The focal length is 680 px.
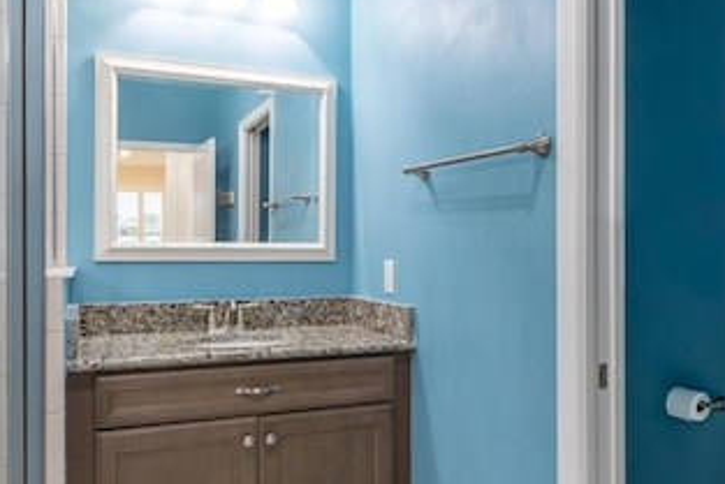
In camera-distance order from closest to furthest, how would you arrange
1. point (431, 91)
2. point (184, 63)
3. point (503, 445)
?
point (503, 445)
point (431, 91)
point (184, 63)

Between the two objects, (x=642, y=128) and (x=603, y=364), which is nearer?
(x=603, y=364)

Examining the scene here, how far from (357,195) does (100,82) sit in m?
1.01

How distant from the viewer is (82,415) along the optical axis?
1868 mm

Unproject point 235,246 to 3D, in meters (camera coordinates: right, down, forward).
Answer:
(-0.48, 0.02, 2.60)

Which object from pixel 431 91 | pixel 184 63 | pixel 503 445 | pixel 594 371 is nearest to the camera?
pixel 594 371

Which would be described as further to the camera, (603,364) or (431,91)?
(431,91)

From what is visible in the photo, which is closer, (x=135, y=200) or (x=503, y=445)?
(x=503, y=445)

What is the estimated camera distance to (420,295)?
223cm

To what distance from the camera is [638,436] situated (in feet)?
8.75

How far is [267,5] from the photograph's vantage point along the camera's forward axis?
104 inches

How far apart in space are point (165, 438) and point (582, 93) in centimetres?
144

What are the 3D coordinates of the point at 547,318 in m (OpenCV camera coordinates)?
(0.45, 0.19, 1.63)

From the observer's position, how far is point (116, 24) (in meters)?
2.47

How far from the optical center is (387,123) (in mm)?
2454

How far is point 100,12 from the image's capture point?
2.45 meters

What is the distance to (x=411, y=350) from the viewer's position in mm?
2256

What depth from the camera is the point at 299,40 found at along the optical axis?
2709 mm

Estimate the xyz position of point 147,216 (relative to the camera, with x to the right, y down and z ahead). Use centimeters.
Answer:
(-78, -9, 250)

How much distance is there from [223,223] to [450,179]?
97 centimetres

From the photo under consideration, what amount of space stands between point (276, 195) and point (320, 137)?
292mm

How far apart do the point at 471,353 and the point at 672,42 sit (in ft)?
4.97

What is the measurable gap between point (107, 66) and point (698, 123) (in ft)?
6.95
